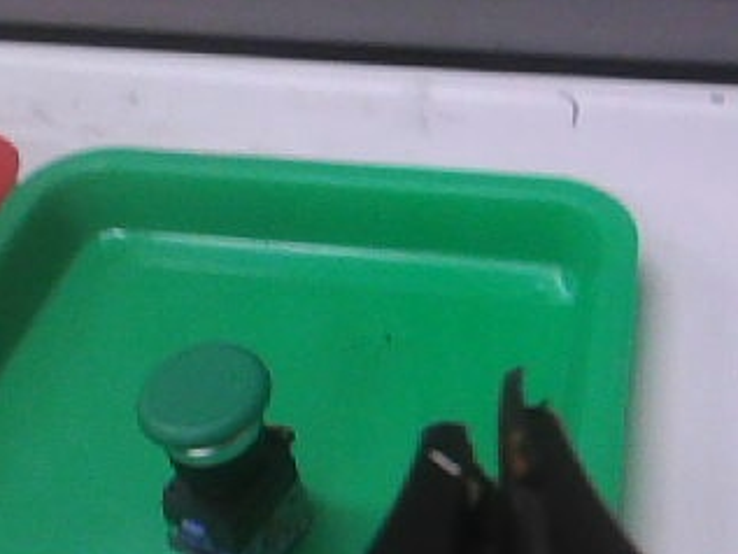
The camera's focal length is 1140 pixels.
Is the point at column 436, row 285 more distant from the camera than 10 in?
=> Yes.
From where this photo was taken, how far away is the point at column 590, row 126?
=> Maybe 0.538 m.
